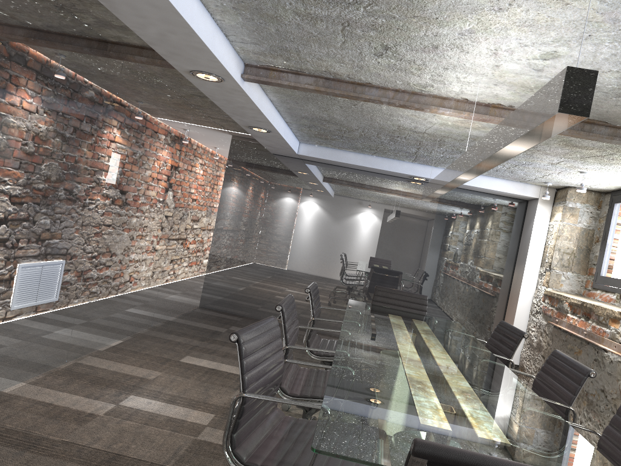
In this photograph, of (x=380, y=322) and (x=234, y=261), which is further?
(x=234, y=261)

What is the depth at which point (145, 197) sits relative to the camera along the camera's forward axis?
4.44 meters

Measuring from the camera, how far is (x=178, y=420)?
310 centimetres

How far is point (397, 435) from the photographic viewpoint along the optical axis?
5.05 feet

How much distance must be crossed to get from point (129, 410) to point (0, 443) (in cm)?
75

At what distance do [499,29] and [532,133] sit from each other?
79 cm

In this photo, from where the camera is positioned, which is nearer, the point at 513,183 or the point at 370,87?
the point at 370,87

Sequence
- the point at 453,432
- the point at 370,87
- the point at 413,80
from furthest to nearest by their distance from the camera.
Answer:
the point at 370,87, the point at 413,80, the point at 453,432

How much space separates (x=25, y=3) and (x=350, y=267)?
4.52m

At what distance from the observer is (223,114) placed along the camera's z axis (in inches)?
208

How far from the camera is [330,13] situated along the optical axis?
2.28 metres

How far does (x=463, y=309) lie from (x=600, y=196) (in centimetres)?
190

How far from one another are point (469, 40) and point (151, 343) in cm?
355

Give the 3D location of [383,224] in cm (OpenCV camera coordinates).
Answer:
(87, -10, 640)

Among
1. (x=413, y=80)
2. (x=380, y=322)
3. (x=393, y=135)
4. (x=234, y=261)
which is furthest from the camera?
(x=234, y=261)

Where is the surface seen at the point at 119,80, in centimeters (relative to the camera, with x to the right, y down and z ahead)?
(-130, -103, 364)

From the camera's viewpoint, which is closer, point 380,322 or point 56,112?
point 56,112

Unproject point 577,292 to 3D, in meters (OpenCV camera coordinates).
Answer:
(2.72, 0.60, 5.47)

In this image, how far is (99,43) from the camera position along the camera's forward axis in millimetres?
3324

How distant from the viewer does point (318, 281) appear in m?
6.48

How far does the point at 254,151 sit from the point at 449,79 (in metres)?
3.98

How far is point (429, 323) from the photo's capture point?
13.1ft

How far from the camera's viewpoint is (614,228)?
5.15m
